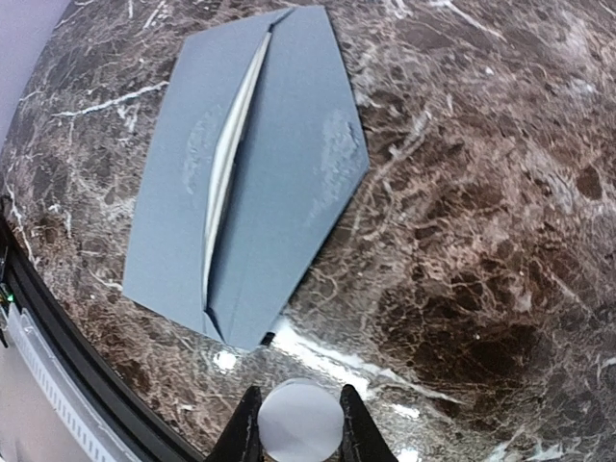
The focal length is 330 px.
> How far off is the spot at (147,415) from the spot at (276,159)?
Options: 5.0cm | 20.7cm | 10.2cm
20.7cm
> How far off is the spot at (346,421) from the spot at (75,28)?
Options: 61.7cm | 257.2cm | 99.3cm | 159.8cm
61.7cm
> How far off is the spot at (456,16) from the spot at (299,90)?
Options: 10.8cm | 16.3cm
10.8cm
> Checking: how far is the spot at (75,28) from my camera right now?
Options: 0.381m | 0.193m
0.381m
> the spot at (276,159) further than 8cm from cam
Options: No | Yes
Yes
